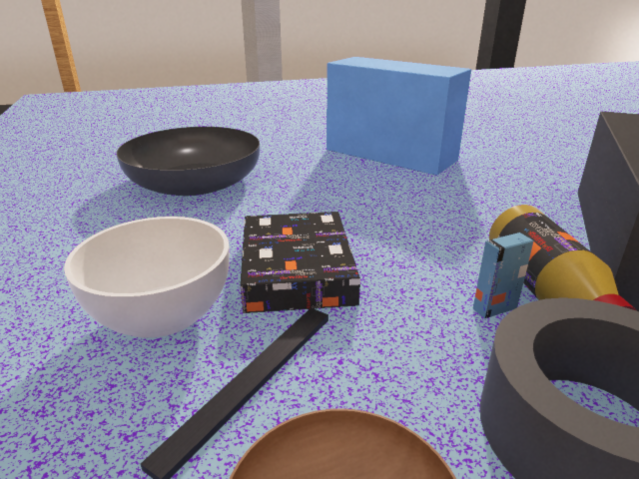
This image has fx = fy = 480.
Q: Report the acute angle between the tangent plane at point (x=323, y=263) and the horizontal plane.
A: Around 0°.
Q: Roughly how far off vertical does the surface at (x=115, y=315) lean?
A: Around 11°.
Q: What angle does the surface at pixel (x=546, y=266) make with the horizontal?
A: Around 57°.
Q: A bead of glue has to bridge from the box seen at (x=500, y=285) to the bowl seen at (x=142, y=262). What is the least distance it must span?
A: Around 175 mm.
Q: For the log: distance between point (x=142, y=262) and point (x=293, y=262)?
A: Around 115 mm.
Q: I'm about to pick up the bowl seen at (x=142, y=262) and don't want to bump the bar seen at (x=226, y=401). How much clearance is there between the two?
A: Around 46 mm.
